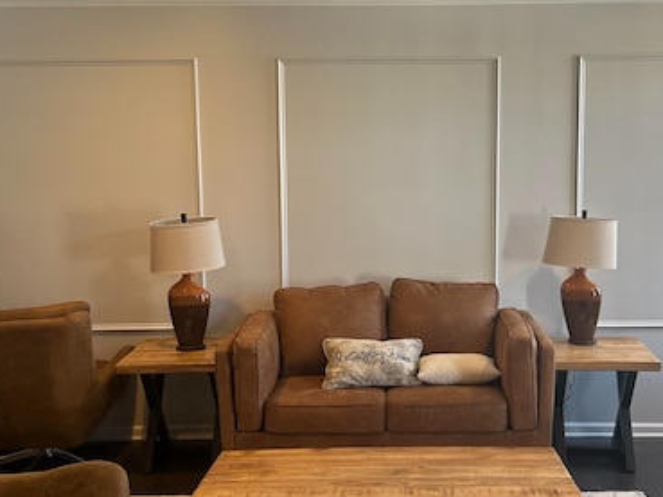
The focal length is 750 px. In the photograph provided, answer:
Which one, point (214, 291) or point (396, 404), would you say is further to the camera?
point (214, 291)

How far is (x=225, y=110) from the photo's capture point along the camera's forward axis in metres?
4.01

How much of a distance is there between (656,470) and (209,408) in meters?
2.33

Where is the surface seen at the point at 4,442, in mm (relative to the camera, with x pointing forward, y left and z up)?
(3623, 1499, -896)

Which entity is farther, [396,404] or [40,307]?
[40,307]

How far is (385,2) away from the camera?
12.7 feet

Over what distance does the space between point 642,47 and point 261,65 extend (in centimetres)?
201

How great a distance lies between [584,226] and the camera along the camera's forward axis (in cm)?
350

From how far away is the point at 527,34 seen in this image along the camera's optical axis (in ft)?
12.6

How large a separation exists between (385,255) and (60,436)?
1.79m

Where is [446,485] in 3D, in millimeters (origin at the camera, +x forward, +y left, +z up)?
(2306, -360, -739)

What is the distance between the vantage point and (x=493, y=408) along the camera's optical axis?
3.22 m

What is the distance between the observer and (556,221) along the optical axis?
11.9ft

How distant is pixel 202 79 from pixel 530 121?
5.74 feet

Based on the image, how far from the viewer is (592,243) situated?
11.4ft

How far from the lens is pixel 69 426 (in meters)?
3.56

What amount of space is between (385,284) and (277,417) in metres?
1.05

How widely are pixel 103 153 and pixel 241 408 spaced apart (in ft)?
5.40

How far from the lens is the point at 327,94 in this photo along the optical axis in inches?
156

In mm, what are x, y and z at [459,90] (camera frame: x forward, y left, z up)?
(3891, -677, 837)
